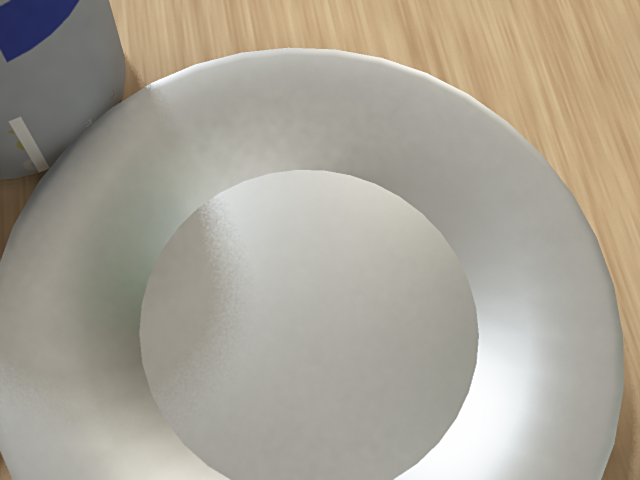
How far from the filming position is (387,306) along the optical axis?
226 millimetres

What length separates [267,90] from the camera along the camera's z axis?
241 mm

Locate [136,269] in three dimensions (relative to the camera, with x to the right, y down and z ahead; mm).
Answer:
(-57, 9, 222)

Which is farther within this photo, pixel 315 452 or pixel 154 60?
pixel 154 60

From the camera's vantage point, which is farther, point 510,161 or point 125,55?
point 125,55

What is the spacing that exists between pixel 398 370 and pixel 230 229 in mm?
70

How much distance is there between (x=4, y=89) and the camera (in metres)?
0.19

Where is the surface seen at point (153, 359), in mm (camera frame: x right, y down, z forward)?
(-50, 36, 214)

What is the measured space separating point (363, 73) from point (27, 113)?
10.8cm

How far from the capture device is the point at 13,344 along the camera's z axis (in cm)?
20.0

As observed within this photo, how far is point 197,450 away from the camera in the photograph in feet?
0.67

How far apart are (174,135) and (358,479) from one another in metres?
0.12

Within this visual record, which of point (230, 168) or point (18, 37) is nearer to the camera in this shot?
point (18, 37)

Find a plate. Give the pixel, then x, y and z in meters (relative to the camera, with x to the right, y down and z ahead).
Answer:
(305,289), at (-0.005, 0.016, 0.226)

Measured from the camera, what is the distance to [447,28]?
0.902ft

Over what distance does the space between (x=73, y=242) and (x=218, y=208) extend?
0.05m

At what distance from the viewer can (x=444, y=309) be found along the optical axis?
227 millimetres

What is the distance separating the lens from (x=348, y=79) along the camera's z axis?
0.801ft
